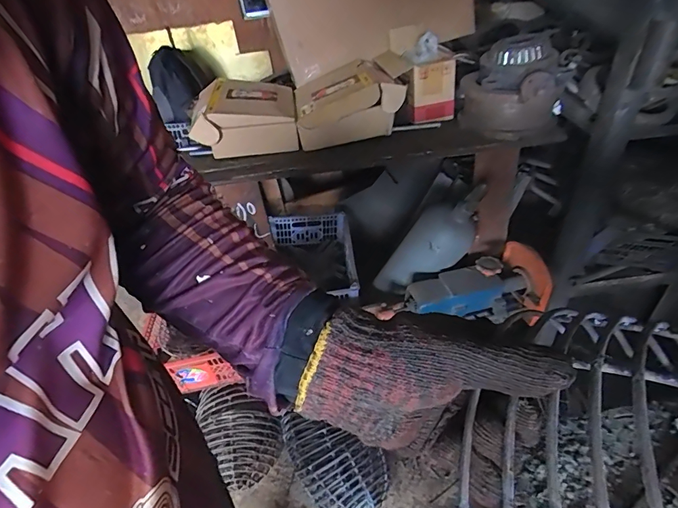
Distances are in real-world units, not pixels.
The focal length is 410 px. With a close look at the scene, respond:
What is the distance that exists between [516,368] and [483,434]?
0.042 m

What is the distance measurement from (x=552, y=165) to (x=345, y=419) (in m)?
1.393

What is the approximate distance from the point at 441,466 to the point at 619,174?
1021 mm

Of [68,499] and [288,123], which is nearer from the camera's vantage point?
[68,499]

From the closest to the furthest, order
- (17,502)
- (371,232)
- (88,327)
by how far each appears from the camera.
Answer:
(17,502) < (88,327) < (371,232)

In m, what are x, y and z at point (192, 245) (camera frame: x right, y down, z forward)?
(-0.101, -0.006, 0.282)

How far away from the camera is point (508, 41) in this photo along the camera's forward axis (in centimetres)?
108.2

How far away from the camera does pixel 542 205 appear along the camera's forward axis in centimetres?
140.7

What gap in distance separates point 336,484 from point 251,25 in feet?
5.777

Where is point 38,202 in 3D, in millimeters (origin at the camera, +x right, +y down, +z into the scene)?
(-126, -22, 171)

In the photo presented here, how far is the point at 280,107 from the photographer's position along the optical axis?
1.012 m

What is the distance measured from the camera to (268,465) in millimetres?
1148

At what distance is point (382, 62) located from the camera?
1123 millimetres

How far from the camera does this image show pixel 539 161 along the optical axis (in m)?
1.382

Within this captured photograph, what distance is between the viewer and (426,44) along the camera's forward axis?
1.135m

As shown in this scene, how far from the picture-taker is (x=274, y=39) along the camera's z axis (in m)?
1.710

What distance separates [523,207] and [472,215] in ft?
1.445

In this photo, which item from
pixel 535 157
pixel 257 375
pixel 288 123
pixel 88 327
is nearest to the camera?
pixel 88 327

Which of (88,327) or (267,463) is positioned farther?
(267,463)

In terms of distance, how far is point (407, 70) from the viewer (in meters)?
1.020

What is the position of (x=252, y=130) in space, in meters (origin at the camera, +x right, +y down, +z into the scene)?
(-0.209, -0.297, 0.983)

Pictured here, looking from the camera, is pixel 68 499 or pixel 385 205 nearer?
pixel 68 499

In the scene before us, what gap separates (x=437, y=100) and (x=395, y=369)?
1.030 m
